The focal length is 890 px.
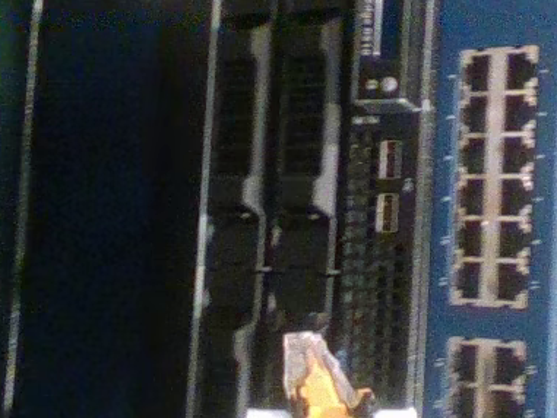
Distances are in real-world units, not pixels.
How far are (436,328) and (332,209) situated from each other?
2.16 inches

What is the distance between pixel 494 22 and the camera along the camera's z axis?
0.975ft

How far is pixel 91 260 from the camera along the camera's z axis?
1.399ft

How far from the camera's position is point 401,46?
0.291 meters

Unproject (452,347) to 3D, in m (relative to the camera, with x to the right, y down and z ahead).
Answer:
(0.059, 0.047, 0.299)

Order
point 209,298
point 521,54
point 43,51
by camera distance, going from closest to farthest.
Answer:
point 521,54, point 209,298, point 43,51

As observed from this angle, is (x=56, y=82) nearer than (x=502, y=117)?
No

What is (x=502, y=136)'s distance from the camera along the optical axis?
297mm

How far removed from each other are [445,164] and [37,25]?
0.191m

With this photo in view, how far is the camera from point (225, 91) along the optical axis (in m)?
0.332

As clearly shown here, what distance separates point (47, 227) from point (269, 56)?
13.9 cm

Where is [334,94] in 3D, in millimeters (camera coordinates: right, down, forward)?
(19, -40, 312)

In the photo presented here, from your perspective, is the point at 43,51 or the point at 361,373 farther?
the point at 43,51

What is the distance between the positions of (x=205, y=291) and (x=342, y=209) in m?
0.064

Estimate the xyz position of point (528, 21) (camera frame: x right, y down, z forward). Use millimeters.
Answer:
(82, -62, 292)

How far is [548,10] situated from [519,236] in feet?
0.243

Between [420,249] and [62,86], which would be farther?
[62,86]

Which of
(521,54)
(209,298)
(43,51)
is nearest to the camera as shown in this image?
(521,54)

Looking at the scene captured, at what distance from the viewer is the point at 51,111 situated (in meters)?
0.399

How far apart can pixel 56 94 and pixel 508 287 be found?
8.61 inches

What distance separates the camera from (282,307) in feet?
1.047

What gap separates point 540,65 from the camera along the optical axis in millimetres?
292

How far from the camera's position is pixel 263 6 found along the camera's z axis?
0.325 meters
